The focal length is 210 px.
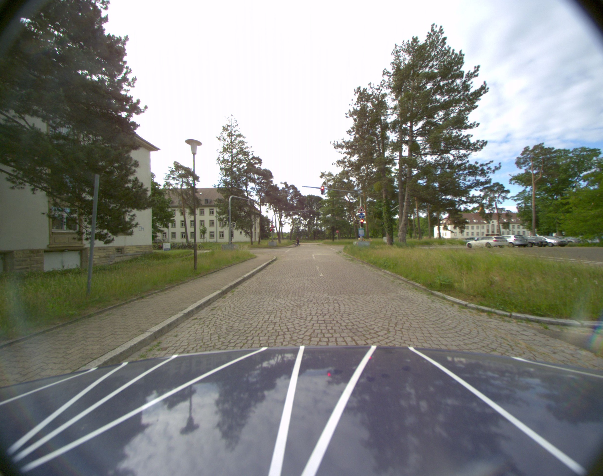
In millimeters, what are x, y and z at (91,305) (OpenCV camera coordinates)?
(-4597, 1415, 4602)

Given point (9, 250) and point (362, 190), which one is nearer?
point (9, 250)

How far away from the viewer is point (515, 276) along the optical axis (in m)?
6.63

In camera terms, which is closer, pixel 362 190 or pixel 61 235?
pixel 61 235

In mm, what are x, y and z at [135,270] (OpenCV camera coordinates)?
(-6937, 1248, 8790)

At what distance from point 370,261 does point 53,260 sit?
21.5 meters

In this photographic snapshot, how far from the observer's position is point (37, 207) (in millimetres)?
13684

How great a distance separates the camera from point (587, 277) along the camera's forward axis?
18.4 ft

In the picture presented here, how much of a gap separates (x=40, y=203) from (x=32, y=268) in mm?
4212

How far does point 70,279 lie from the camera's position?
7.07m

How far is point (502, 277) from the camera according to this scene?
6.30 m

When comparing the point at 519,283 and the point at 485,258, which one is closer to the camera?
the point at 519,283

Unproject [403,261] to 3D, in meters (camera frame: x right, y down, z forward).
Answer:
(4.60, 0.97, 9.71)

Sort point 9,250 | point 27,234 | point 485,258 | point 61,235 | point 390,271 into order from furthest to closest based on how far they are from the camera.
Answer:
point 61,235, point 27,234, point 9,250, point 390,271, point 485,258

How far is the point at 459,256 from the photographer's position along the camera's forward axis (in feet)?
27.5

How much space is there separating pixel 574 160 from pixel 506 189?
17968 mm

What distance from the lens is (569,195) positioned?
2304cm

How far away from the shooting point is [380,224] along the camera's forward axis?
5150cm

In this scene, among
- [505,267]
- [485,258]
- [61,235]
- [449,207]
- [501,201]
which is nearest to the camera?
[505,267]

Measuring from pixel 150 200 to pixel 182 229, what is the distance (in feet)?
201

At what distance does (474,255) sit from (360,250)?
11.7 m

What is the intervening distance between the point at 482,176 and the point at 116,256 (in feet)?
110

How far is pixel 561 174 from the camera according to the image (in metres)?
58.0
